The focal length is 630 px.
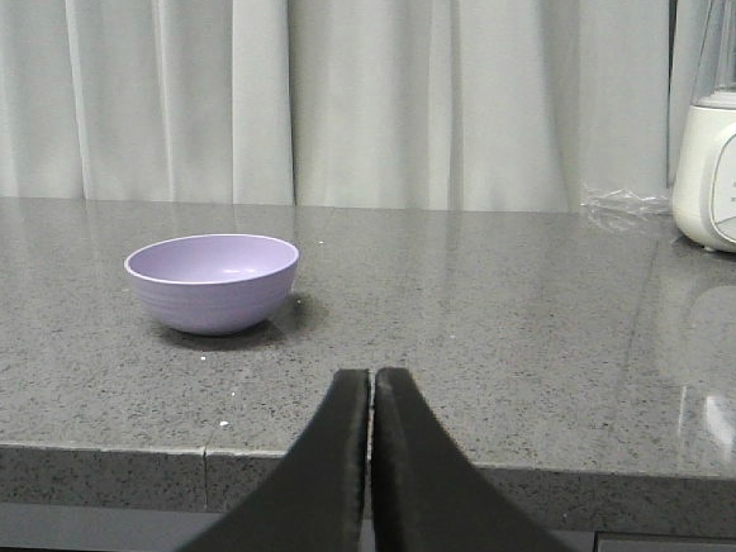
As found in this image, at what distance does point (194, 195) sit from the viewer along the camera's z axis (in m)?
0.976

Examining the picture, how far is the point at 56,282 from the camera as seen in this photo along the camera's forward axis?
61.8cm

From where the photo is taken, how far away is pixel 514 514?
0.073 metres

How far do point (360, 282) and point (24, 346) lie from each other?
0.292m

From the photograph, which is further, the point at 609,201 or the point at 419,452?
the point at 609,201

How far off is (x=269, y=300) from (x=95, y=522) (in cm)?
18.2

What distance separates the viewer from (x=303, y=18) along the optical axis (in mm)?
905

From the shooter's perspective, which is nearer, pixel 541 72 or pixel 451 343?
pixel 451 343

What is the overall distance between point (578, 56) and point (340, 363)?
2.219 feet

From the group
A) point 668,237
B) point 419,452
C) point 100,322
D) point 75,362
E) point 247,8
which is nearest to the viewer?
point 419,452

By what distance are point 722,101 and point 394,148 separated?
1.404 feet

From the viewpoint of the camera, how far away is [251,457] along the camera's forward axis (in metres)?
0.355

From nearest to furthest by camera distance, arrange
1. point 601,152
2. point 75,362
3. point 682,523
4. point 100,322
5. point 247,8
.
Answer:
1. point 682,523
2. point 75,362
3. point 100,322
4. point 247,8
5. point 601,152

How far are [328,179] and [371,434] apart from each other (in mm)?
879

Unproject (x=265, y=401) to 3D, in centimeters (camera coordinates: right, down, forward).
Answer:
(-6.5, 8.0, 40.6)

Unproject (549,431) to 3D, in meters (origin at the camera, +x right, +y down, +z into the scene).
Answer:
(0.108, 0.092, 0.379)

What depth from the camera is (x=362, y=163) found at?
95.4 centimetres

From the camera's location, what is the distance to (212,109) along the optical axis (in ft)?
3.084

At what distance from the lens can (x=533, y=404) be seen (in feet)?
1.338

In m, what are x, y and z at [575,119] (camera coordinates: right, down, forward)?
(0.309, -0.233, 0.934)

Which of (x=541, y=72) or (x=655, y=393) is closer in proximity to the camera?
(x=655, y=393)

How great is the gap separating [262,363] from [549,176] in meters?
0.629

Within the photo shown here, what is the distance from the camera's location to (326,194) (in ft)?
3.187
